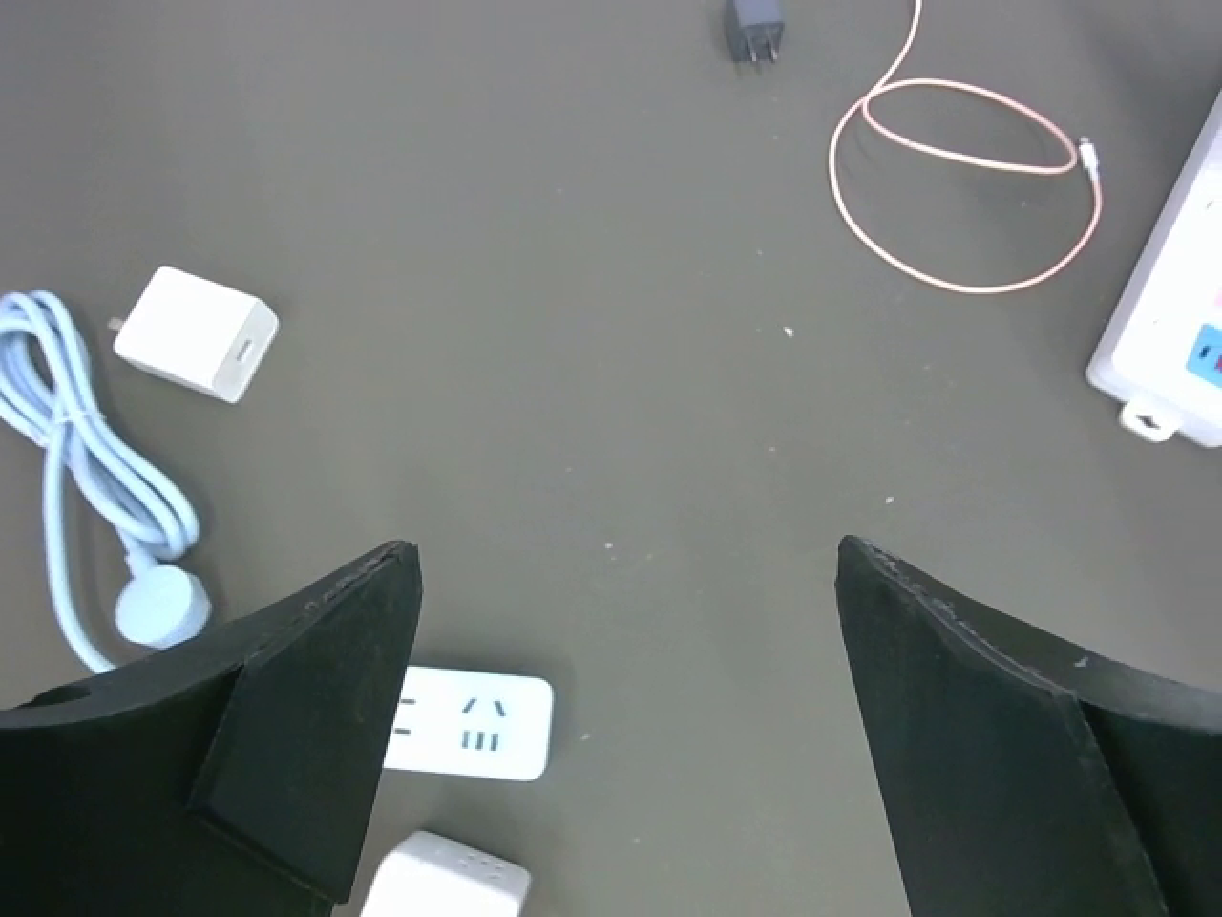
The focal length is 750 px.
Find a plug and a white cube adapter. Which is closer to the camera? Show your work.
Plug: at (468, 725), depth: about 32.9 cm
White cube adapter: at (197, 333), depth: about 37.7 cm
Compare the depths: 32.9 < 37.7
Closer: plug
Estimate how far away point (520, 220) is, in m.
0.433
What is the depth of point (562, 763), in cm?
35.2
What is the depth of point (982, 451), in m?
0.397
